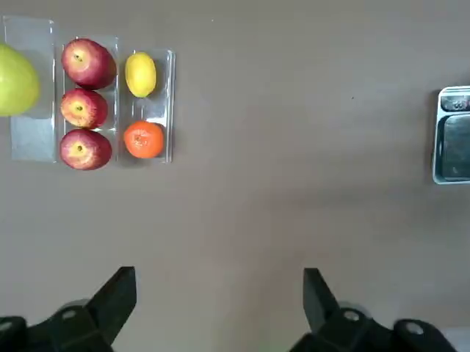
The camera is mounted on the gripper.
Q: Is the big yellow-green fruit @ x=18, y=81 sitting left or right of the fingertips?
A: From what I can see, left.
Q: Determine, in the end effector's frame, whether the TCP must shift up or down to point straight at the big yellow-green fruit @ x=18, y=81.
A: Go up.
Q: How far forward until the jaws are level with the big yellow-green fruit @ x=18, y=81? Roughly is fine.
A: 0.27 metres more.
